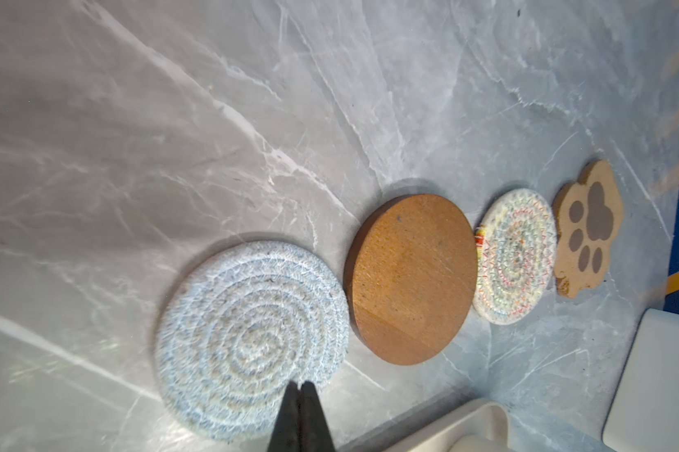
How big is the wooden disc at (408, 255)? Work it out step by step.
Actual span ≈ 10.9 cm
Opposite edges: (401, 197), (421, 361)
Span in the image = sqrt((421 - 401)^2 + (361 - 197)^2) = 165 px
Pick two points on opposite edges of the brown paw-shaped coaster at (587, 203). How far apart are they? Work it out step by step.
Actual span ≈ 11.5 cm
Opposite edges: (587, 165), (589, 287)
Span in the image = sqrt((589 - 587)^2 + (287 - 165)^2) = 122 px
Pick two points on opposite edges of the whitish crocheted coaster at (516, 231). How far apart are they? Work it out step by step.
Actual span ≈ 10.6 cm
Opposite edges: (513, 322), (518, 189)
Span in the image = sqrt((518 - 513)^2 + (322 - 189)^2) = 133 px
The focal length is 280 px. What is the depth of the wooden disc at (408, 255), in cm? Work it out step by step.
Distance = focal length * actual span / span in the image = 280 * 10.9 / 165 = 18.5 cm
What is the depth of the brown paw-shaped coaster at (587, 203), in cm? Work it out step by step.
Distance = focal length * actual span / span in the image = 280 * 11.5 / 122 = 26.4 cm
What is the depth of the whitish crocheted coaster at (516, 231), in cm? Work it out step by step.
Distance = focal length * actual span / span in the image = 280 * 10.6 / 133 = 22.3 cm
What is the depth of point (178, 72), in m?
0.126
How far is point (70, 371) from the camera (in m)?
0.121
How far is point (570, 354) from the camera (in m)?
0.298
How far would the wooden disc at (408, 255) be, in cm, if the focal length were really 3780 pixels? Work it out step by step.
Distance = focal length * actual span / span in the image = 3780 * 10.9 / 165 = 249.7 cm
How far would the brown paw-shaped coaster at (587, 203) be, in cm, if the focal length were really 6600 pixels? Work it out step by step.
Distance = focal length * actual span / span in the image = 6600 * 11.5 / 122 = 622.1 cm
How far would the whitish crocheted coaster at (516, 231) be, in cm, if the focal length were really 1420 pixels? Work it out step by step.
Distance = focal length * actual span / span in the image = 1420 * 10.6 / 133 = 113.2 cm
